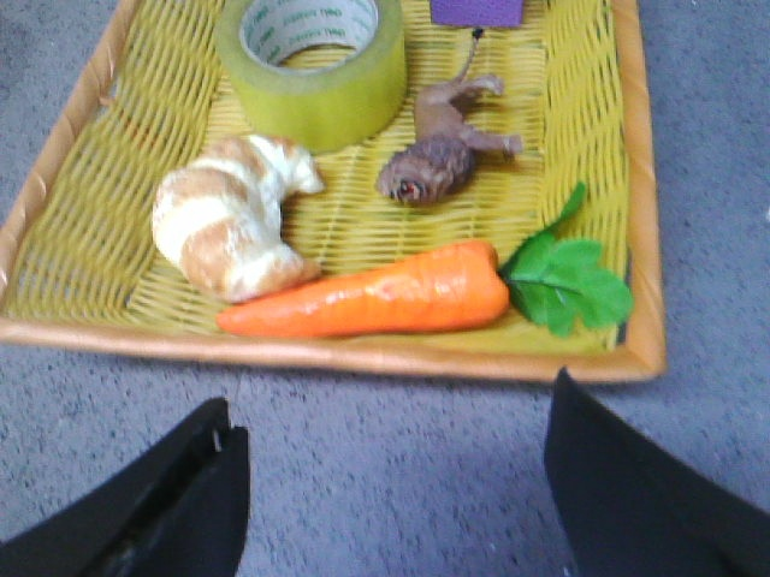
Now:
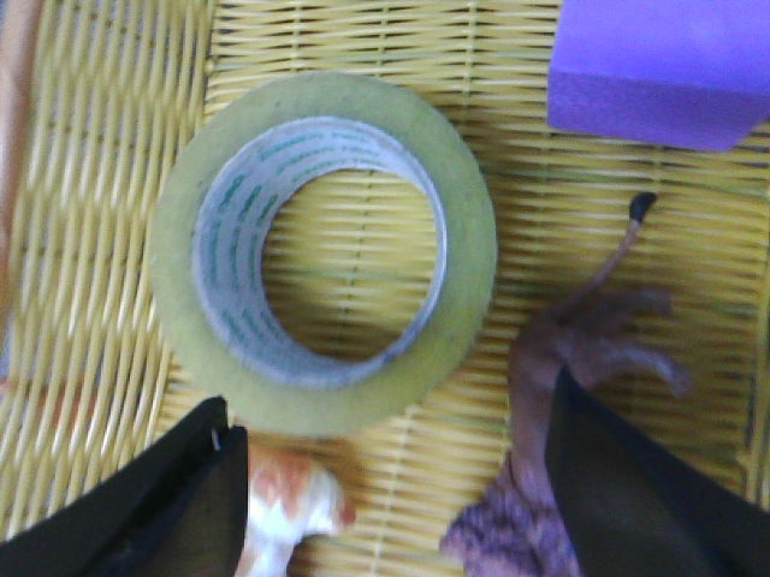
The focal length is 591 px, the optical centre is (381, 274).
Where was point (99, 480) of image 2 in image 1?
[153, 181]
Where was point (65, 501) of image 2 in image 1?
[133, 180]
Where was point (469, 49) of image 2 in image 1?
out of view
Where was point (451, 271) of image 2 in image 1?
[380, 27]
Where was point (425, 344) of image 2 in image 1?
[366, 55]
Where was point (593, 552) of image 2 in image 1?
on the gripper
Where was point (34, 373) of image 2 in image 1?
[126, 106]
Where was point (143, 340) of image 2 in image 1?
[189, 119]
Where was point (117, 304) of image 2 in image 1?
[175, 96]
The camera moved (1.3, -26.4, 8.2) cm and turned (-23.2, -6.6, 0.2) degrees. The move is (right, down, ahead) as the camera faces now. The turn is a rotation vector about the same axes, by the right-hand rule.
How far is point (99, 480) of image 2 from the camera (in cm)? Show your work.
Match in image 1: (153, 181)
Lens distortion: small
With the camera's turn undone = (153, 181) rotated by (23.2, 6.6, -0.2) degrees = (198, -86)
Shift in y = -86 - 480 = -566 px
Pixels from centre = -86 - 274 = -360 px
Depth = (focal length × move down - pixels from centre × move ahead) / shift = (591 × (-26.4) - (-360) × 8.2) / (-566) = (-15602.4 - (-2952)) / (-566) = -12650.4 / (-566) = 22.4 cm
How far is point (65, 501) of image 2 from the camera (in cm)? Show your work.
Match in image 1: (133, 180)
Lens distortion: small
With the camera's turn undone = (133, 180) rotated by (23.2, 6.6, -0.2) degrees = (177, -87)
Shift in y = -87 - 501 = -588 px
Pixels from centre = -87 - 274 = -361 px
Depth = (focal length × move down - pixels from centre × move ahead) / shift = (591 × (-26.4) - (-361) × 8.2) / (-588) = (-15602.4 - (-2960.2)) / (-588) = -12642.2 / (-588) = 21.5 cm
